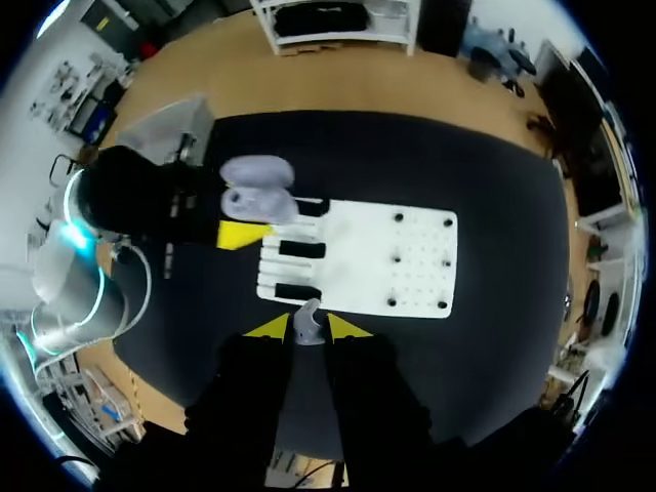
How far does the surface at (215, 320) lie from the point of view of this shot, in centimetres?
32.8
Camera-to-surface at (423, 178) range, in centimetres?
30.6
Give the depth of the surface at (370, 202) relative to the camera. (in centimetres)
31.6
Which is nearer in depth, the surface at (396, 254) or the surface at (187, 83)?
surface at (396, 254)
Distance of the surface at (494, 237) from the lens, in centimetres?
27.2
